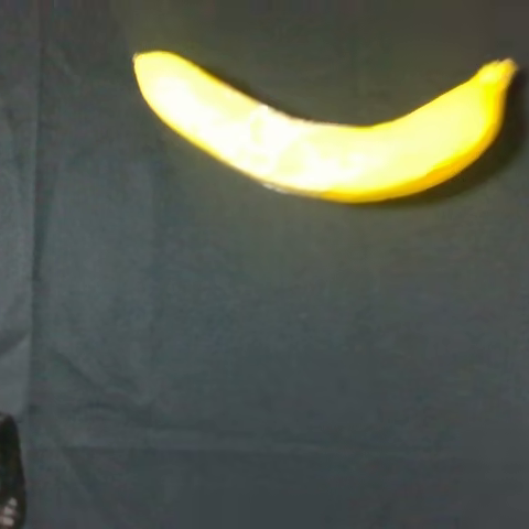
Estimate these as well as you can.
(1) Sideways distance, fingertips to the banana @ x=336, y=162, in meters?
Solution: Right by 0.037 meters.
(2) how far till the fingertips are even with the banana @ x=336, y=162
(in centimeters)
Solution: 20.1 centimeters.
